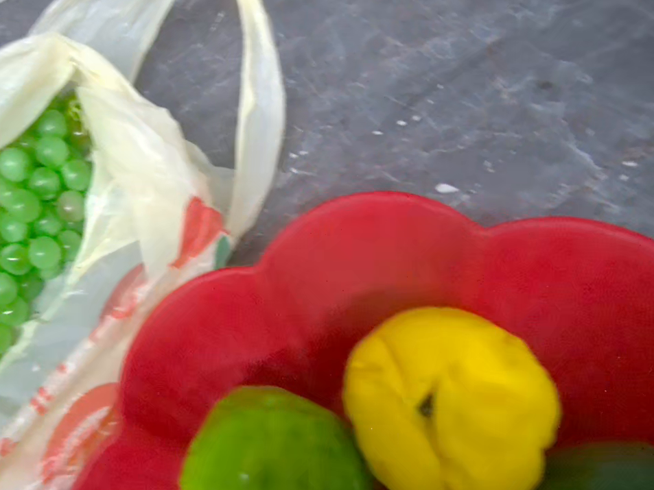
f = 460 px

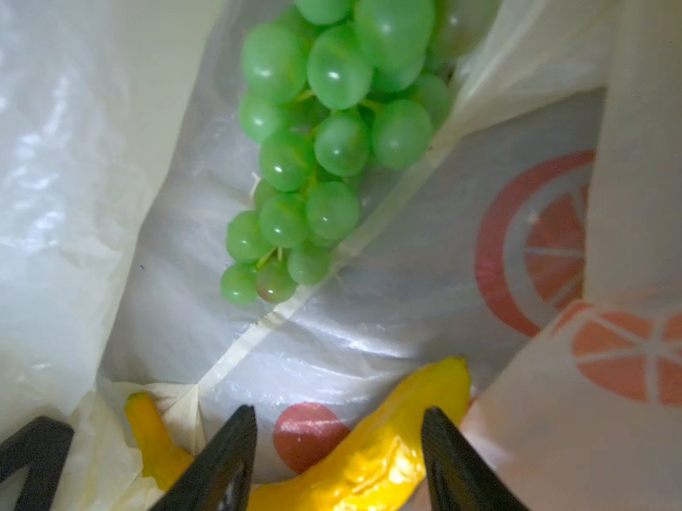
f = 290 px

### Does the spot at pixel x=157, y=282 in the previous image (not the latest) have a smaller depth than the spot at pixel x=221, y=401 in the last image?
No

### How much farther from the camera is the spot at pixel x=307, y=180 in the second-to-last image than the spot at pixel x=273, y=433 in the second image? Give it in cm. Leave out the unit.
12.3

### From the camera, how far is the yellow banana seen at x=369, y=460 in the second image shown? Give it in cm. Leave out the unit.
10.8

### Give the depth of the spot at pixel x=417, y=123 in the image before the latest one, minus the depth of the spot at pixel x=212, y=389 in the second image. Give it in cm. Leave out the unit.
12.0

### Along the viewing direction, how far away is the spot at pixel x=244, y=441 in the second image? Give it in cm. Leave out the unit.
7.9

